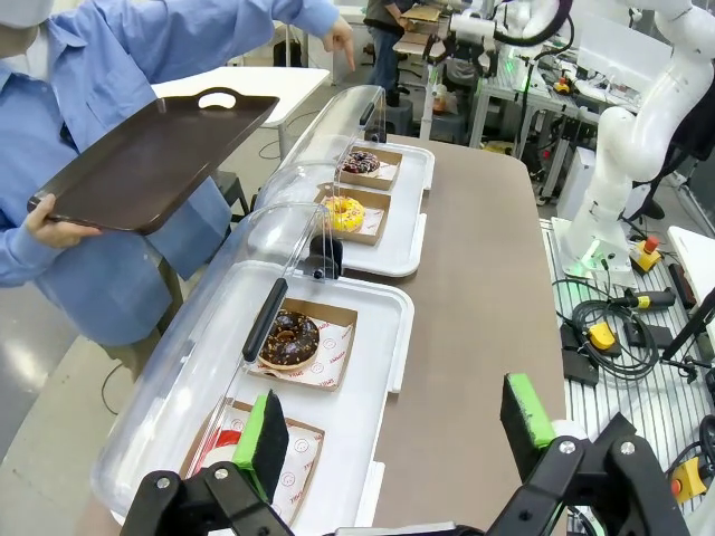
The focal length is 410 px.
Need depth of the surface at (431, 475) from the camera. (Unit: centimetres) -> Its depth is about 47.1 centimetres.
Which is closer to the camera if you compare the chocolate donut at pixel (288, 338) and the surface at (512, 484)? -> The nearer one is the surface at (512, 484).
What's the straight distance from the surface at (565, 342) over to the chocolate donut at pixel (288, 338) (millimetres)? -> I'd say 680 millimetres.
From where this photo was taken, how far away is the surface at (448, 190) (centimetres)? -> Approximately 101.2 centimetres.
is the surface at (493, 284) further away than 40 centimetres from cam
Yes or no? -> yes
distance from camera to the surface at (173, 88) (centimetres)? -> Maybe 132.5 centimetres.
